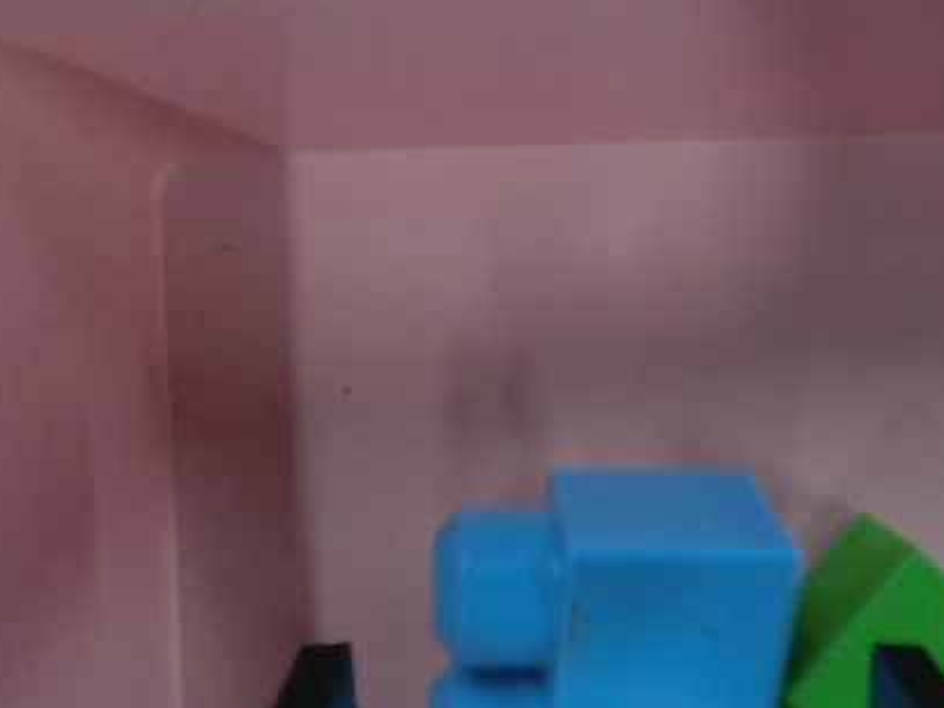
Before grasping, the arm should get the blue block at (614,624) into the image centre. Should the camera yaw right or left? -> right
After releasing the green block at (873,591), which way in the camera image should the wrist move to get to the blue block at (614,624), left or right? -> left
A person stands in front of the camera, facing it. Which of their hands, right or left, is farther from the green block at (873,591)? -> right
